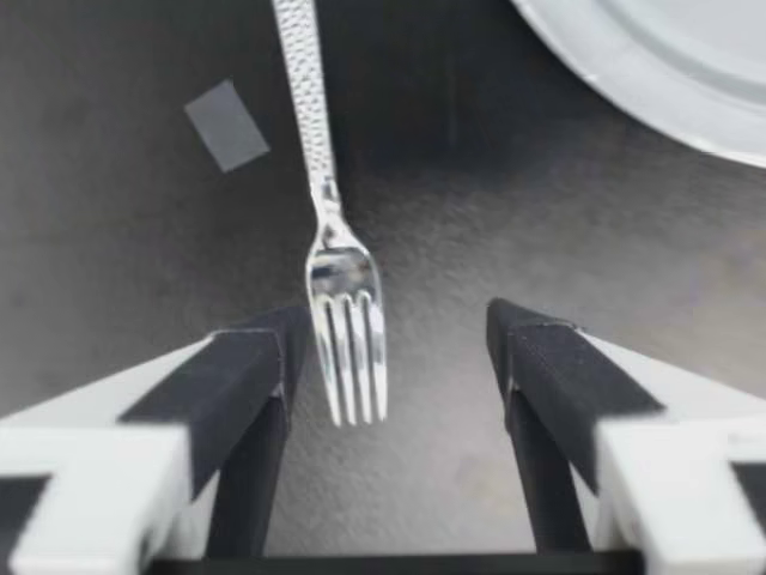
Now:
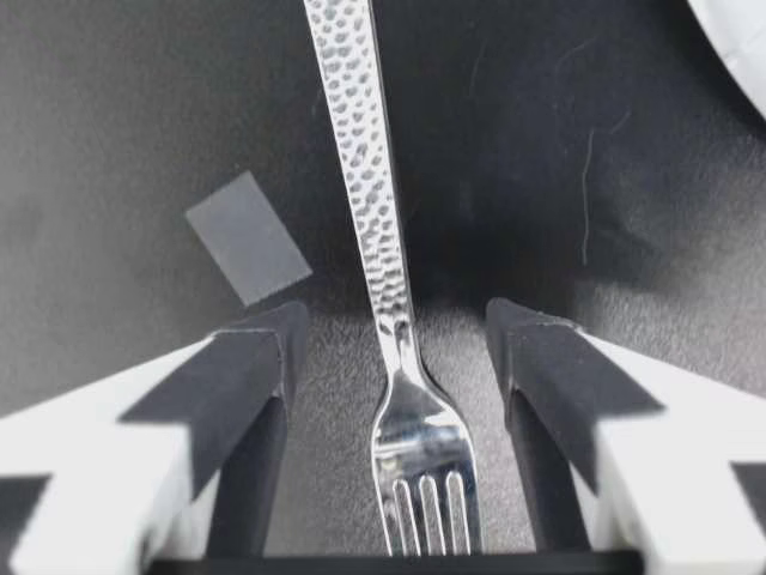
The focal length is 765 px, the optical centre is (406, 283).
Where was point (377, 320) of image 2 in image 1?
[310, 174]
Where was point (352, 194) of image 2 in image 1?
[295, 91]
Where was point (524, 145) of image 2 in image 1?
[407, 62]
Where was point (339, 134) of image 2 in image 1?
[287, 52]
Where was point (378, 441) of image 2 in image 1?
[312, 267]
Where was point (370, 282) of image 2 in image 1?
[305, 149]
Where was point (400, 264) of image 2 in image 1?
[326, 137]
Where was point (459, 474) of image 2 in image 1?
[367, 291]
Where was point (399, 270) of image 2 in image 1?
[325, 141]
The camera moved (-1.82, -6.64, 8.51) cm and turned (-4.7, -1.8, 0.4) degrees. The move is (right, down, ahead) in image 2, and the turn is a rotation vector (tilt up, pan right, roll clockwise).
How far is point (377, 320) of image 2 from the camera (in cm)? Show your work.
Match in image 1: (310, 174)
Lens distortion: small
Corrected for the turn = (310, 174) rotated by (4.7, 1.8, -0.4) degrees = (332, 110)
Parallax in y = 110 − 320 = -210 px
Pixels from centre = 110 − 283 = -173 px
Depth = (focal length × move down − pixels from centre × move ahead) ÷ parallax = (765 × (-6.64) − (-173) × 8.51) ÷ (-210) = (-5079.6 − (-1472.23)) ÷ (-210) = -3607.37 ÷ (-210) = 17.2 cm
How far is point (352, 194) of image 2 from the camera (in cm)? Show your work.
Match in image 1: (295, 91)
Lens distortion: small
Corrected for the turn = (295, 91) rotated by (4.7, 1.8, -0.4) degrees = (315, 24)
Parallax in y = 24 − 194 = -170 px
Pixels from centre = 24 − 283 = -259 px
Depth = (focal length × move down − pixels from centre × move ahead) ÷ parallax = (765 × (-6.64) − (-259) × 8.51) ÷ (-170) = (-5079.6 − (-2204.09)) ÷ (-170) = -2875.51 ÷ (-170) = 16.9 cm
